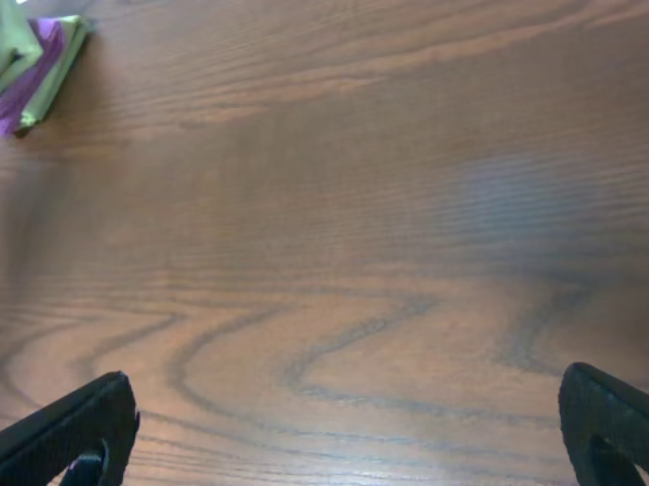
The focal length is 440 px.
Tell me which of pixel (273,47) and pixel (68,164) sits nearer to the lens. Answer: pixel (273,47)
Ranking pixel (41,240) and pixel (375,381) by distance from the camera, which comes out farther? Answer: pixel (41,240)
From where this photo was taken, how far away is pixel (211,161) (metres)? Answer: 0.389 metres
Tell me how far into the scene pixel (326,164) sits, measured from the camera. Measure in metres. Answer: 0.335 metres
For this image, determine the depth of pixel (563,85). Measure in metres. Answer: 0.277 metres
